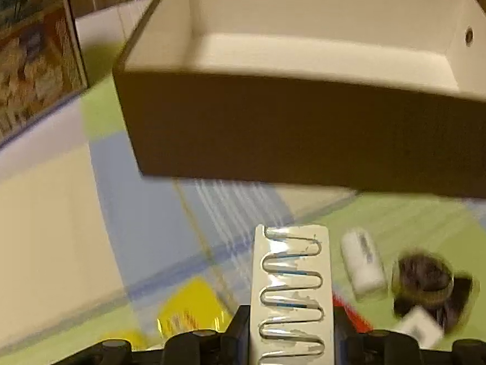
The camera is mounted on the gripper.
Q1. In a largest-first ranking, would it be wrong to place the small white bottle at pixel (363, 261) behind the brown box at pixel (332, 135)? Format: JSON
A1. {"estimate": "no"}

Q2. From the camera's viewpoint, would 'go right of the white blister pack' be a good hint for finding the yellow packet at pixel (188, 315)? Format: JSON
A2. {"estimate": "no"}

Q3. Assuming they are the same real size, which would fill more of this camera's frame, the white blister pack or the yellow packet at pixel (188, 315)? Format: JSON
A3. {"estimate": "the white blister pack"}

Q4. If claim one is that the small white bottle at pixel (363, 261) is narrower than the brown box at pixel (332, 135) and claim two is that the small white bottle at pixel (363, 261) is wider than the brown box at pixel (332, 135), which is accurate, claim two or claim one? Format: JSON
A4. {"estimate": "claim one"}

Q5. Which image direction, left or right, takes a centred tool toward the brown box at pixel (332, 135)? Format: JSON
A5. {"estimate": "right"}

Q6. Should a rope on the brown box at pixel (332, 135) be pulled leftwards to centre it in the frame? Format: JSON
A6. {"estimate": "yes"}

